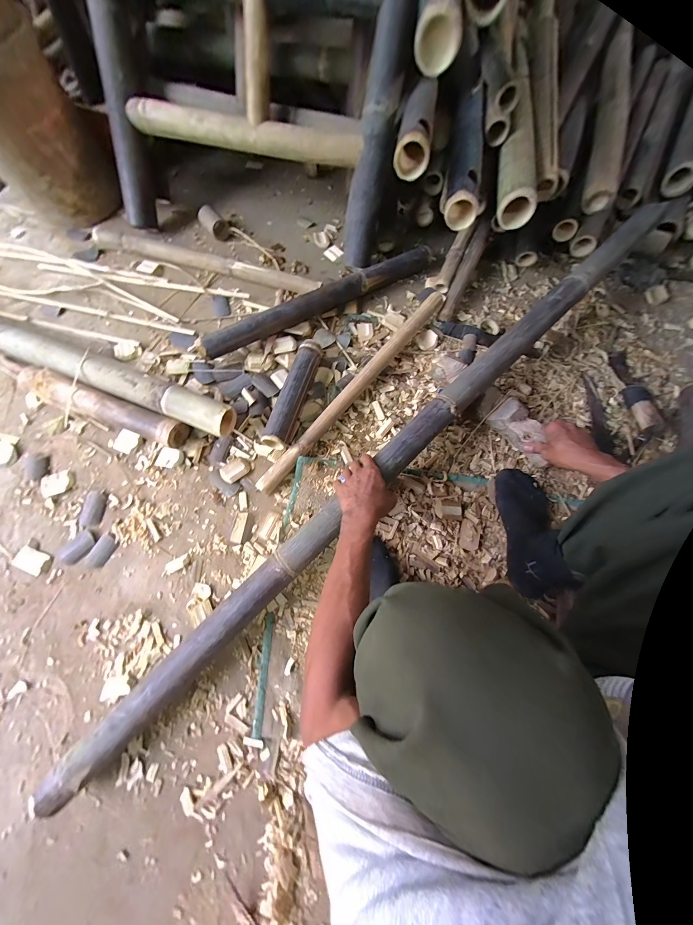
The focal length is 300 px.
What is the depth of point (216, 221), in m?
0.823
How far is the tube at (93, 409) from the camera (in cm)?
66.5
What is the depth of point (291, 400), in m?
0.650
